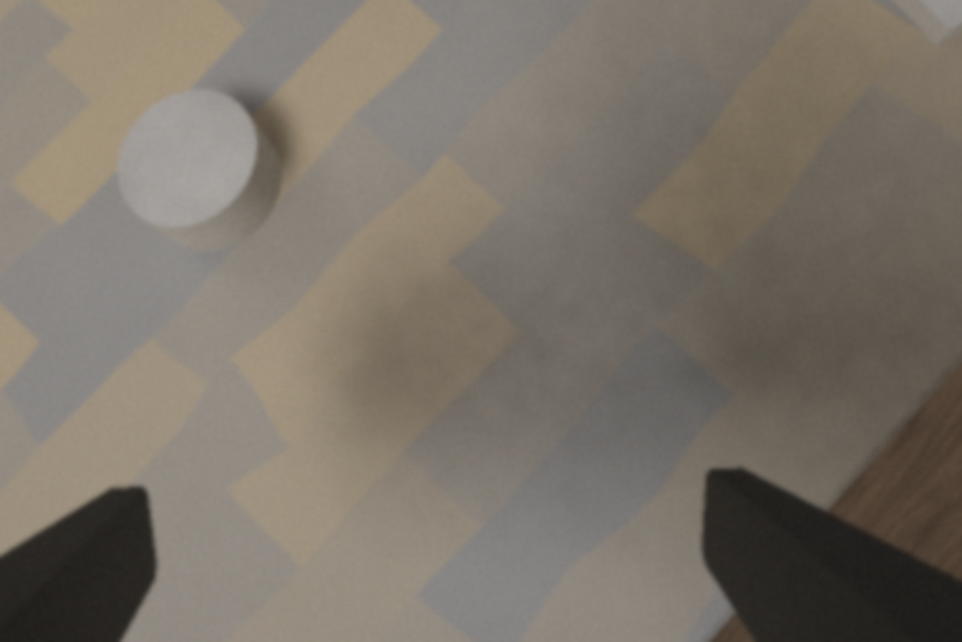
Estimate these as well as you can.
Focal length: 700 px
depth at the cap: 20.3 centimeters
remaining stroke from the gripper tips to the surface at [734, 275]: 7.6 centimeters
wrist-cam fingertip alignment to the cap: left: 6.4 centimeters and up: 5.8 centimeters
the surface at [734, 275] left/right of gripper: right
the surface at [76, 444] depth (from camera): 21.2 centimeters
